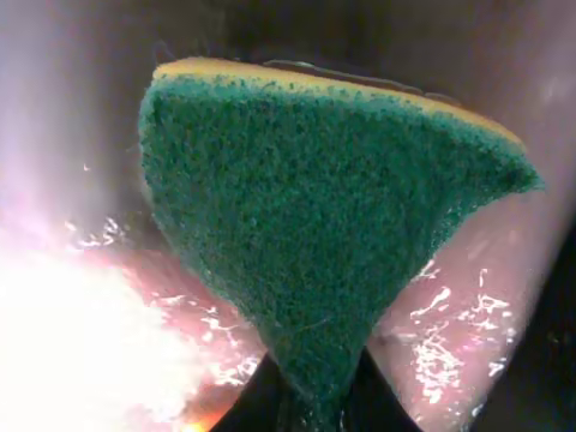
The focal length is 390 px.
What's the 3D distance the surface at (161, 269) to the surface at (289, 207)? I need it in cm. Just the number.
4.6

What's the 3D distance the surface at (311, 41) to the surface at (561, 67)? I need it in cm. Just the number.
5.2

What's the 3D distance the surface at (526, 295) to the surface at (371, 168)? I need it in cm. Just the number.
6.7

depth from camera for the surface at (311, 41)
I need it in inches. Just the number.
2.9

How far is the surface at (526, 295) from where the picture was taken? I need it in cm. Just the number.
9.8

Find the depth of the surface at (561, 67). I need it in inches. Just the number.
3.0

